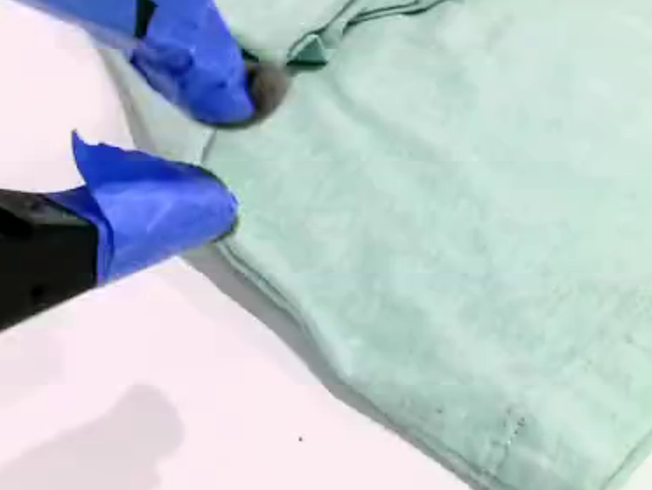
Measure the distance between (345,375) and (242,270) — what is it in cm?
4.0

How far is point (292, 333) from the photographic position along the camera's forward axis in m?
0.178

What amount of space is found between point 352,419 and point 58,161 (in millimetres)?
123

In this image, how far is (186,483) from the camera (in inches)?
5.86

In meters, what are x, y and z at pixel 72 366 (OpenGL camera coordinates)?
(-0.056, -0.029, -0.167)

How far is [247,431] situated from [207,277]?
48 mm

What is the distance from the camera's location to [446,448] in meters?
0.154

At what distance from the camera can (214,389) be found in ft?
0.541

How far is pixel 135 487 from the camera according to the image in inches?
5.82

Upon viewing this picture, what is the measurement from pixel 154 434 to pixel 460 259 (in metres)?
0.085

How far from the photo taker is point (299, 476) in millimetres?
151

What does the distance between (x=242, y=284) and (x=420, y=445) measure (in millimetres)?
61

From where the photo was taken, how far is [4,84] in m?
0.251

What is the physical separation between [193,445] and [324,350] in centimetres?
3.5

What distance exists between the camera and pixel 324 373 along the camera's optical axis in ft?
0.556

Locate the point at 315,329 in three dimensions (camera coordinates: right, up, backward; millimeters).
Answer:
(-2, -21, -173)

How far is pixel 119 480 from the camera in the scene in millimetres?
149

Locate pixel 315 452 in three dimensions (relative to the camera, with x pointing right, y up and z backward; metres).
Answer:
(-0.002, -0.046, -0.155)
